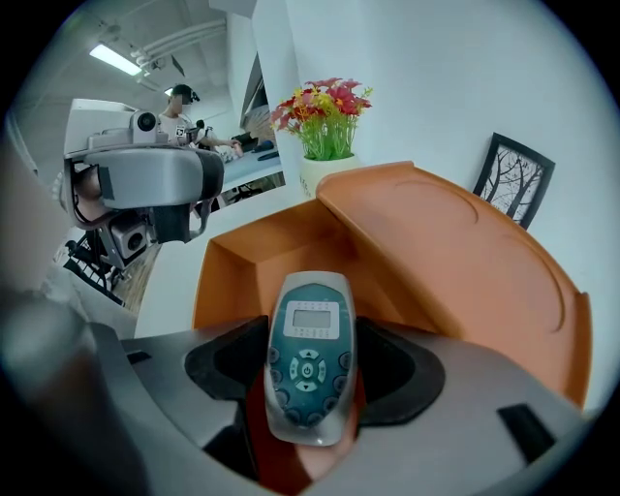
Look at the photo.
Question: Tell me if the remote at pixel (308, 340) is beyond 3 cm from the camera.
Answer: Yes

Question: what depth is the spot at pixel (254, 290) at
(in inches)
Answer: 5.7 in

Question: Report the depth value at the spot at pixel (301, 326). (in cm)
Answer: 8.3 cm

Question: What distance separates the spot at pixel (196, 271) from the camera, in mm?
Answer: 201 mm

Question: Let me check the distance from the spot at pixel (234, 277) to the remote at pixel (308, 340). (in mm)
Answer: 111 mm

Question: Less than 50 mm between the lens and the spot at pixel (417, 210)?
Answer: No

